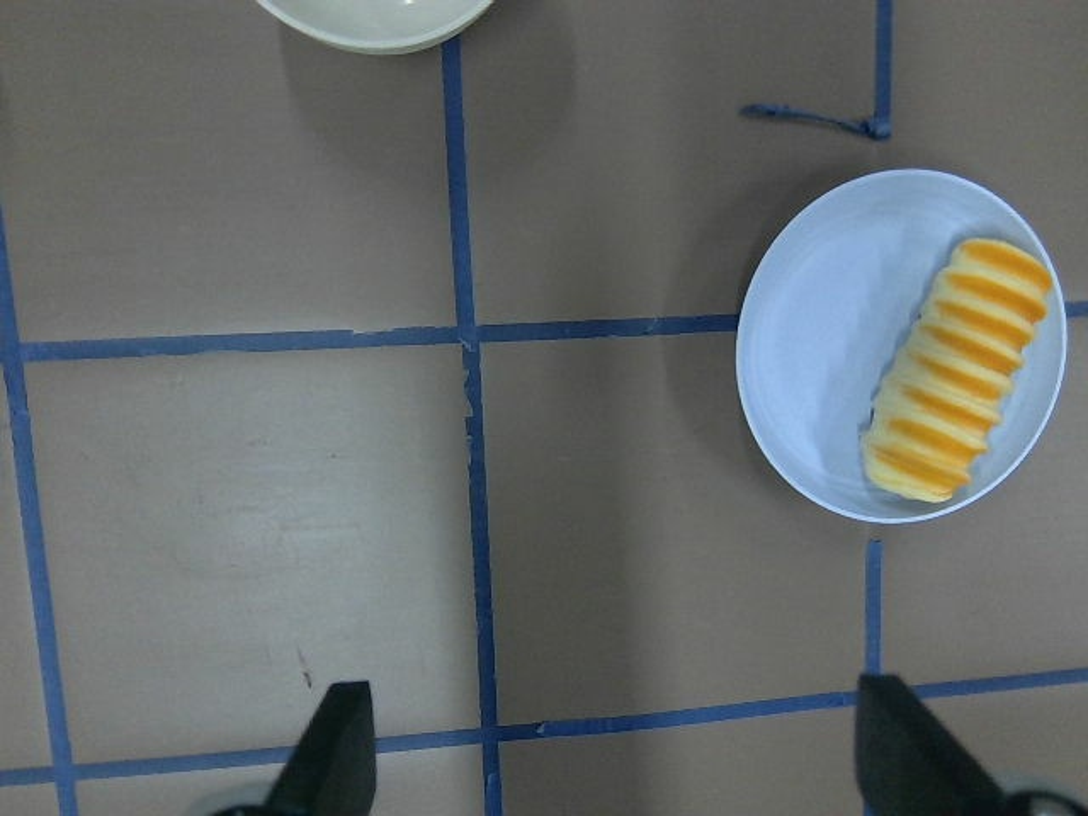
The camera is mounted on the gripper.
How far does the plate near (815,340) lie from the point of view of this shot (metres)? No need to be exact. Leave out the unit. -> 0.47
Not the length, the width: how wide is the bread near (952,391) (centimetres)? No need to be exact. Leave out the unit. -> 6
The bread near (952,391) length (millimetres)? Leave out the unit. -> 152
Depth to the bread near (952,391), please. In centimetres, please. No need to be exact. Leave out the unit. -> 44
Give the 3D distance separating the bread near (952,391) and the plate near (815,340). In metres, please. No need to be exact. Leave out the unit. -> 0.08
